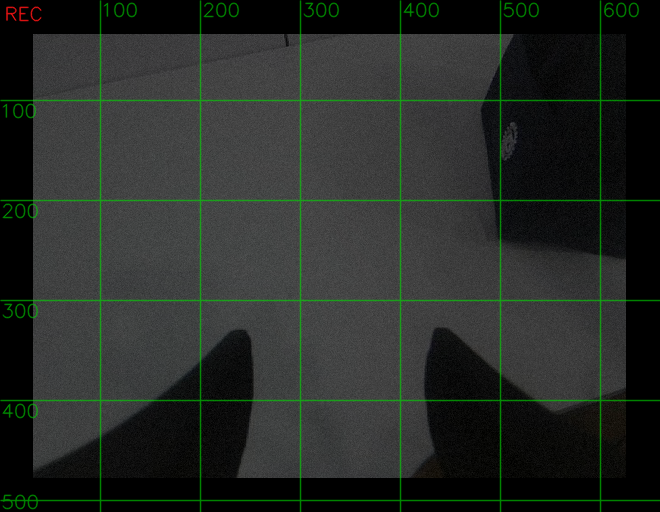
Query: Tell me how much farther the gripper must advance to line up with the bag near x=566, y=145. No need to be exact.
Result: 244 millimeters.
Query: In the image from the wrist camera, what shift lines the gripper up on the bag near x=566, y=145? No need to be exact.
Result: 172 millimeters to the right and 16 millimeters up, roughly.
